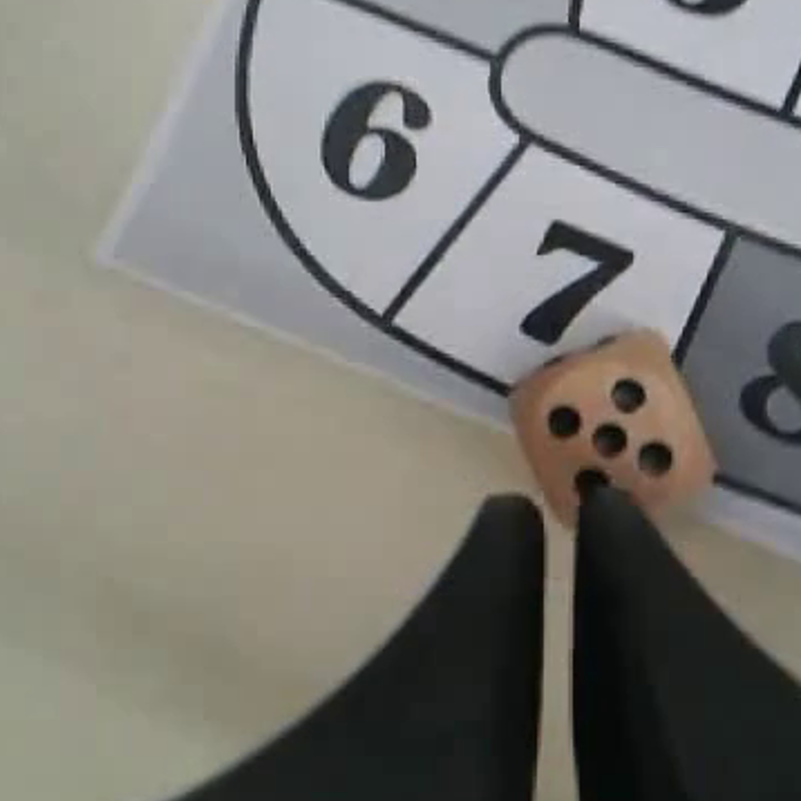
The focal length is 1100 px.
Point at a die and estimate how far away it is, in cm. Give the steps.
Location: (602, 417)
Opposite edges: (531, 465), (691, 401)
Span in the image = √((691 - 531)² + (465 - 401)²) = 172 px
Physical span ≈ 2.8 cm
Distance = focal length × physical span / span in the image = 1100 × 2.8 / 172 = 17.9 cm
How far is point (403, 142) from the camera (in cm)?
21.1
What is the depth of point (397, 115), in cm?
21.1
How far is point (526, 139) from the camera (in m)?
0.209
